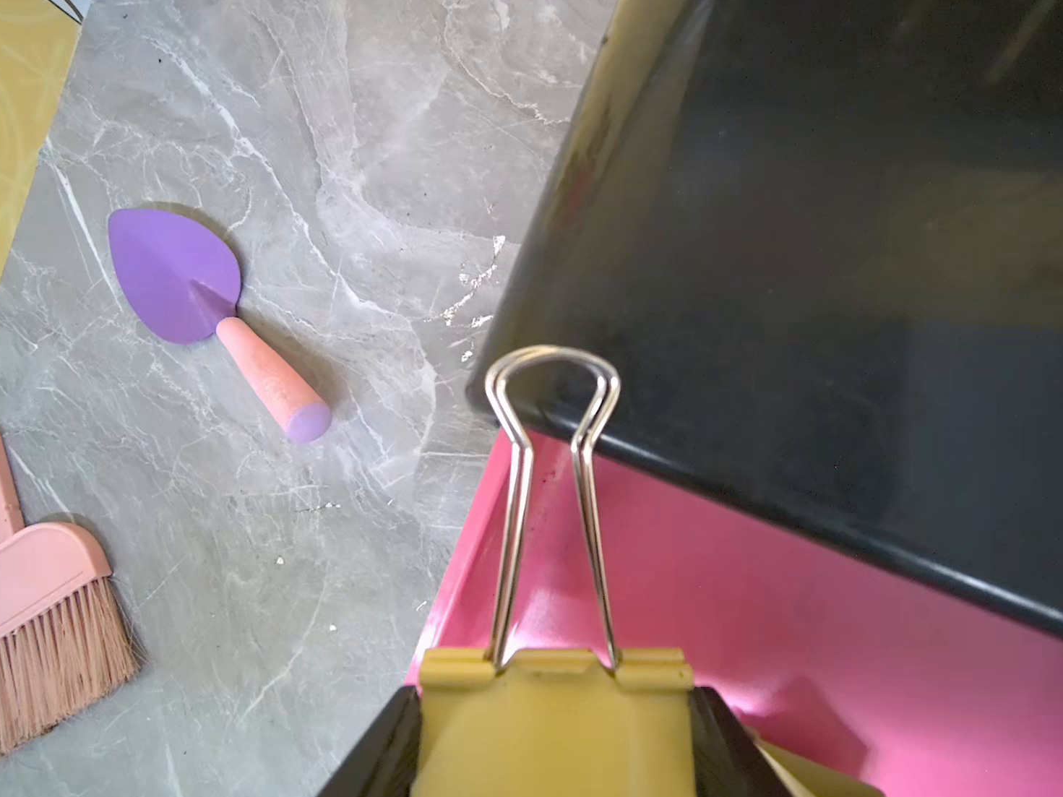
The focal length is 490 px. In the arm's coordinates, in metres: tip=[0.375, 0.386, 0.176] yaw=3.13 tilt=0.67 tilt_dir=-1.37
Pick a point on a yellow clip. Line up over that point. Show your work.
Yellow clip: at (553, 735)
Spot straight below the gripper: (550, 712)
Gap right in the image ≈ 0.002 m
Gap up in the image ≈ 0.000 m
Image right, in the arm's axes = (cos(yaw), sin(yaw)) = (cos(3.13), sin(3.13)) = (-1.000, 0.012)
Image up, in the arm's axes = (-sin(yaw), cos(yaw)) = (-0.012, -1.000)
Move = gap right × image right + gap up × image up = 0.002 × (-1.000, 0.012) + 0.000 × (-0.012, -1.000) = (-0.002, 0.000) m
New position = tip + move = (0.375, 0.386) + (-0.002, 0.000) = (0.373, 0.386) m
Distance to move = √((-0.002)² + 0.000²) = 0.002 m
Lined up to begin with (within 0.02 m)? 0.002 < 0.02, so yes
